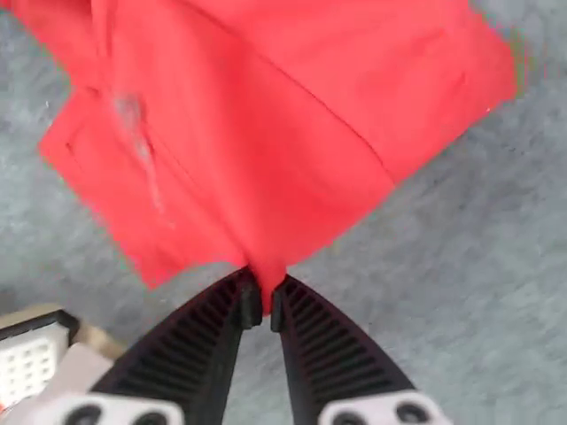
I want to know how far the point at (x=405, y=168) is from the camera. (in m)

about 0.221 metres

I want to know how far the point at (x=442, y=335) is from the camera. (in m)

about 0.284 metres

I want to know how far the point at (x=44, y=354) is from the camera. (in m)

about 0.245 metres

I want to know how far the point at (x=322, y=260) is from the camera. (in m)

about 0.255 metres

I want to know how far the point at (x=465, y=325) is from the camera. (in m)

about 0.283 metres

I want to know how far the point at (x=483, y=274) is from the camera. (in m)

about 0.269 metres

